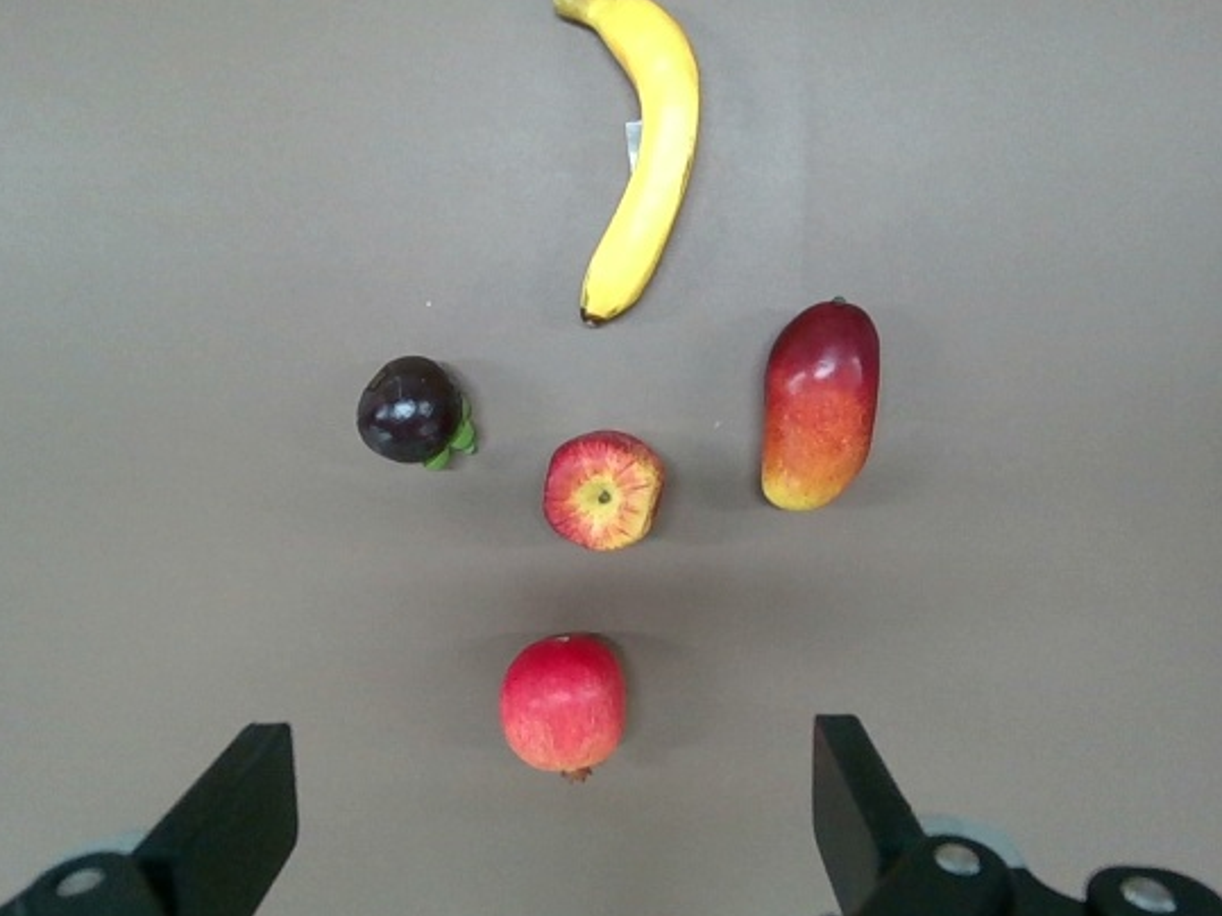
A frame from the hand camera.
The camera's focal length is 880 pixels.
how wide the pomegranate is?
approx. 7 centimeters
